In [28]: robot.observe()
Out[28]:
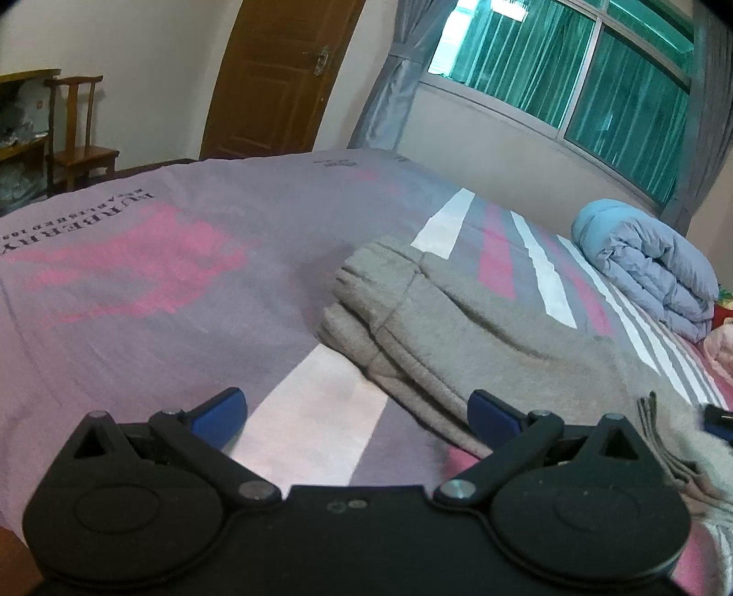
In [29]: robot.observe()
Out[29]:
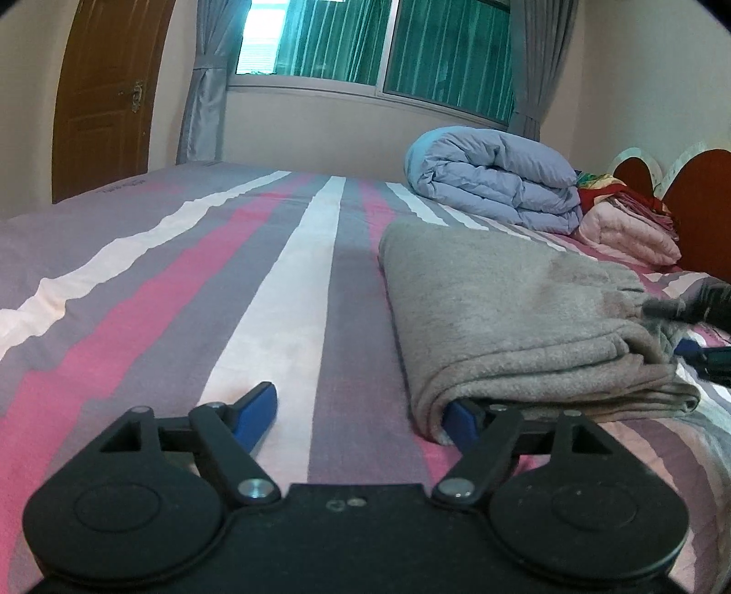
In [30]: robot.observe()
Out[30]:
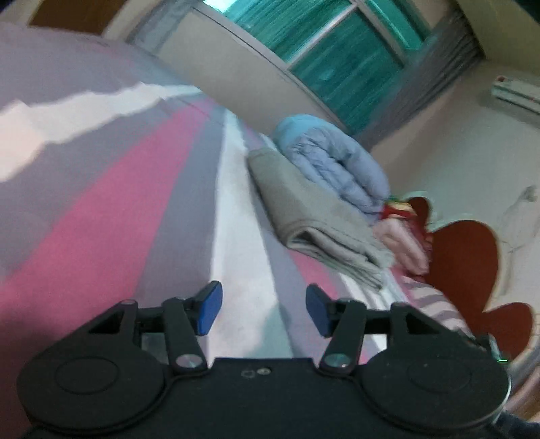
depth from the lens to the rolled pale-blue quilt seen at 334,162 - 93.4 centimetres
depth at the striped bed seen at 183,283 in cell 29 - 23.6 centimetres
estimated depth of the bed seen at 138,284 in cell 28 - 18.9 centimetres
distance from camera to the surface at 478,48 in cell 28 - 127.8 centimetres
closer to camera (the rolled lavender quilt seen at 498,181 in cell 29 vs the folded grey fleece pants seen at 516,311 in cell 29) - the folded grey fleece pants
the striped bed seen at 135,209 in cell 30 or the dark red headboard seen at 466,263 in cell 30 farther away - the dark red headboard
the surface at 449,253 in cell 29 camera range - 22.3 centimetres
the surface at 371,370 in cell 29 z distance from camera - 17.4 centimetres
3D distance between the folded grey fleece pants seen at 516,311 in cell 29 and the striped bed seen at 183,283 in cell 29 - 22.9 centimetres
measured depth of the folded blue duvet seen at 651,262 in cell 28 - 71.2 centimetres
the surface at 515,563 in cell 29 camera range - 3.9 centimetres
